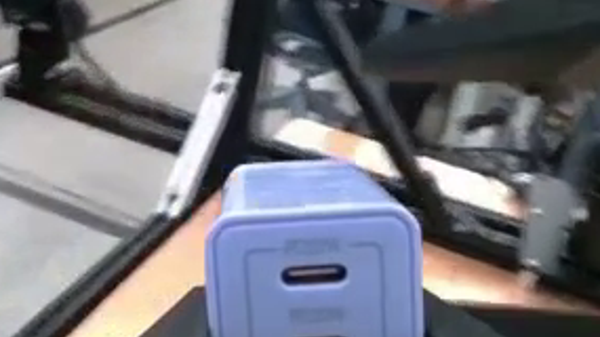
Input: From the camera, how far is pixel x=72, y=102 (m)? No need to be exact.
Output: 0.76 m.
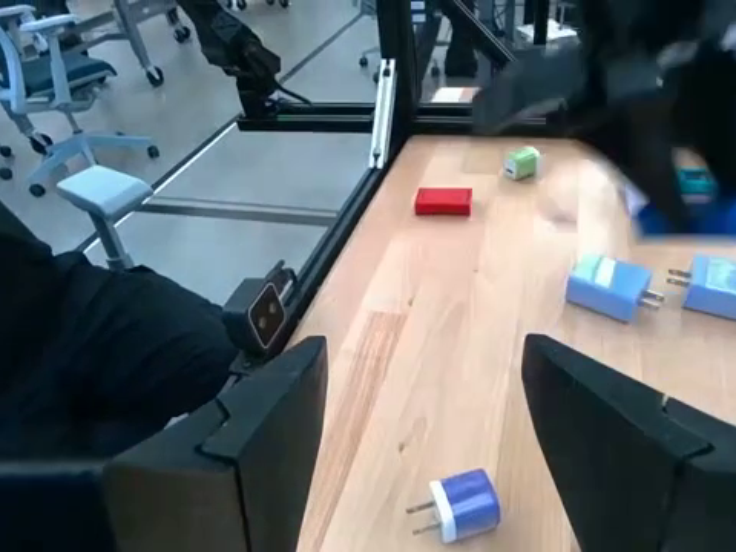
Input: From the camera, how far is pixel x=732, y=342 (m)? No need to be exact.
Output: 0.37 m.
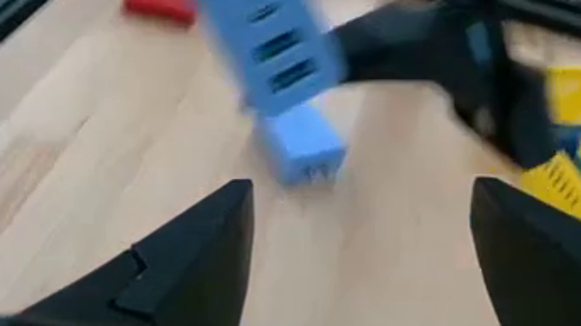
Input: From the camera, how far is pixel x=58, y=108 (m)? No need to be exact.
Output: 0.39 m.
